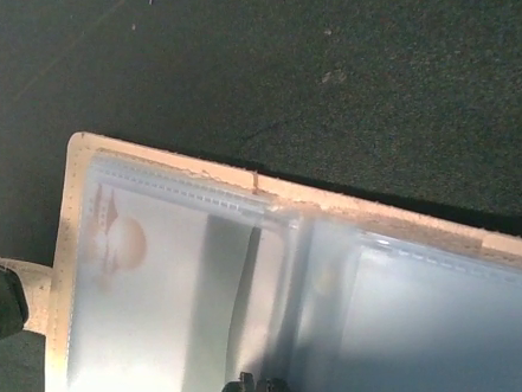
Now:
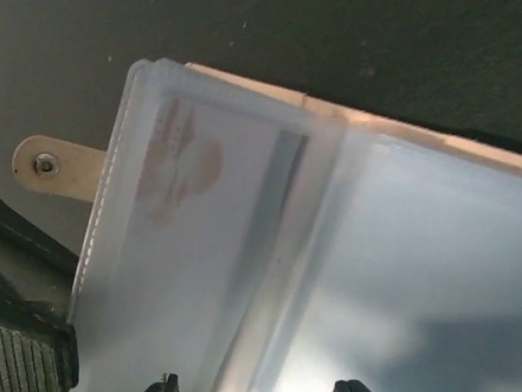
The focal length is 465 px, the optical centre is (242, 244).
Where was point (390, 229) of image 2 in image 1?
[383, 312]
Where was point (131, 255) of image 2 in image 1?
moved
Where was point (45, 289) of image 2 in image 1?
moved
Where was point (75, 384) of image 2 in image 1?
on the gripper
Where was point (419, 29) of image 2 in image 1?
[414, 12]
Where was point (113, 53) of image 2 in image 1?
out of view
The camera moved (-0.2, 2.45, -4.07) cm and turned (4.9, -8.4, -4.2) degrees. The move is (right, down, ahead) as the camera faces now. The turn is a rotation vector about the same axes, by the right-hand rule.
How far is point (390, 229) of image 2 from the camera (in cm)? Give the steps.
Match in image 1: (383, 312)
Lens distortion: small
With the camera's turn undone = (383, 312) rotated by (-4.9, 8.4, 4.2) degrees = (457, 372)
Disparity in y = 372 - 229 = 143 px
Pixels from centre = 372 - 244 = 128 px
Depth = (focal length × move down - pixels from centre × move ahead) / disparity = (465 × 2.45 - 128 × (-4.07)) / 143 = (1139.25 - (-520.96)) / 143 = 1660.21 / 143 = 11.6 cm
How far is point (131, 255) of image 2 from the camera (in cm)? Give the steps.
Match in image 1: it moved, so can't triangulate
Depth by eye ≈ 10.0 cm
